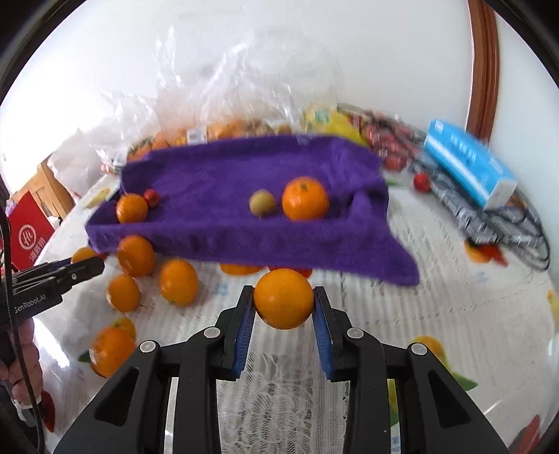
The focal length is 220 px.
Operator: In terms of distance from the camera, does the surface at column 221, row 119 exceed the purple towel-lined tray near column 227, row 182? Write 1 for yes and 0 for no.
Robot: 1
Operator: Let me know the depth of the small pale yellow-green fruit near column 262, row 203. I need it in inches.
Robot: 8.2 in
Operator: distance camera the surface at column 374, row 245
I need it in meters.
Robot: 0.153 m
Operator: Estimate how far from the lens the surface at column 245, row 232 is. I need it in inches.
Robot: 6.4 in
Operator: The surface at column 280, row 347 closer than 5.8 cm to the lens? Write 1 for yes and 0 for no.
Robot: 0
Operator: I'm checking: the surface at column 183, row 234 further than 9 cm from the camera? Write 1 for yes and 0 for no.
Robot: 1
